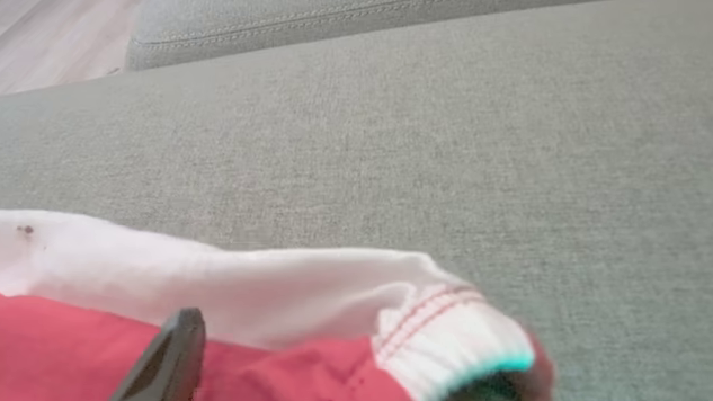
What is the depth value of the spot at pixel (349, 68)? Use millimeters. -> About 285 millimeters.
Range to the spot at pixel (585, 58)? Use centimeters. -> About 25.7 centimeters.
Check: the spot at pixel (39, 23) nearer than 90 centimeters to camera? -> Nope.
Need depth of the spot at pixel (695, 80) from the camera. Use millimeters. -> About 229 millimeters.
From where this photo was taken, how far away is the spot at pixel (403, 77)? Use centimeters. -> About 26.5 centimeters.
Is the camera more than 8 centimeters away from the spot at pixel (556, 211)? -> Yep.
